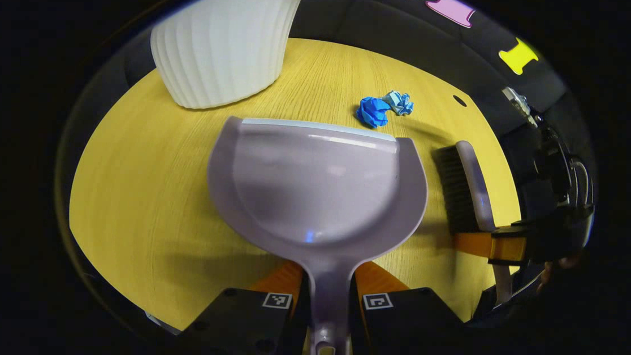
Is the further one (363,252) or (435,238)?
(435,238)

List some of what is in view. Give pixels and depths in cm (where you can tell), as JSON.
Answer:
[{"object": "white ribbed garbage bin", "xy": [223, 43]}, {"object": "broom", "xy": [466, 185], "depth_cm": 17.4}, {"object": "pale lilac dustpan", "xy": [314, 182], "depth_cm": 16.3}]

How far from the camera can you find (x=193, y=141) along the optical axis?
6.96 inches

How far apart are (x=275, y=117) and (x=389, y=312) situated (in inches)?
9.07

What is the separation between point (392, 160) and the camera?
0.172 meters

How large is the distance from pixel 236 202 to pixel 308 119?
0.139 m

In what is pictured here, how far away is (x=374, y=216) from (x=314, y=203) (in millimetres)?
56

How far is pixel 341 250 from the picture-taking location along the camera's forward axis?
126 millimetres

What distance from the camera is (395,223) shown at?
137mm

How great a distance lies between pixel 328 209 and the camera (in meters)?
0.155

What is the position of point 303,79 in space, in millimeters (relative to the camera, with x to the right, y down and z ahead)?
(-22, -176, 249)

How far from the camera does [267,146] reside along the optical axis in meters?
0.167

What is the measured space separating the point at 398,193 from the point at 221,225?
0.169 meters

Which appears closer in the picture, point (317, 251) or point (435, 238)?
point (317, 251)

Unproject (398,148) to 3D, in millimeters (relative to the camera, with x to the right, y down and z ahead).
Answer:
(87, -36, 175)

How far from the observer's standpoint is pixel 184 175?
0.522ft

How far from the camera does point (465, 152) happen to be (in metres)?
0.179
